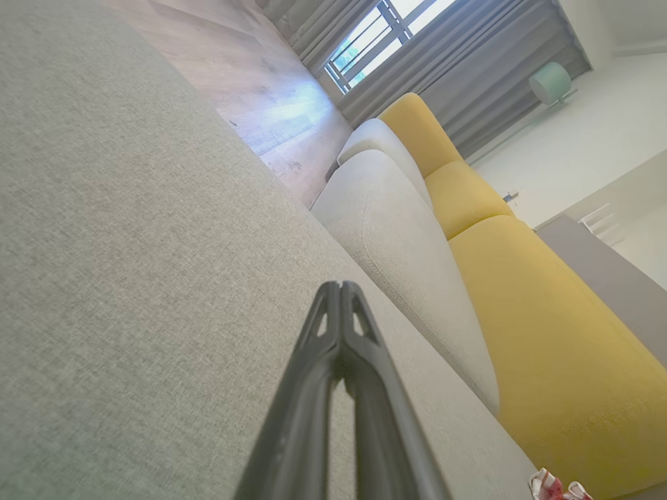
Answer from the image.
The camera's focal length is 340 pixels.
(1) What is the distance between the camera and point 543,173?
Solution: approximately 2.235 metres
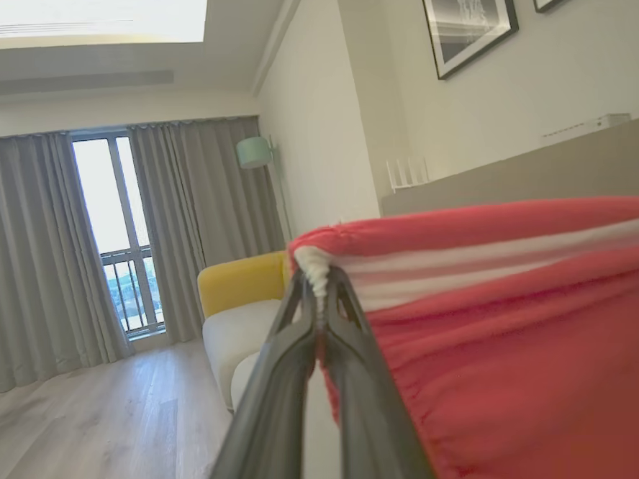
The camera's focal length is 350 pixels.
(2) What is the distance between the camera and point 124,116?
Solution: approximately 3.150 metres
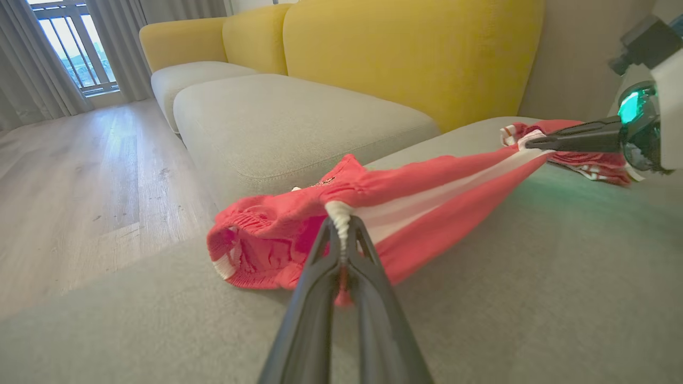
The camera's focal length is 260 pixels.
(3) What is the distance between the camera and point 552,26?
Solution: approximately 0.700 metres
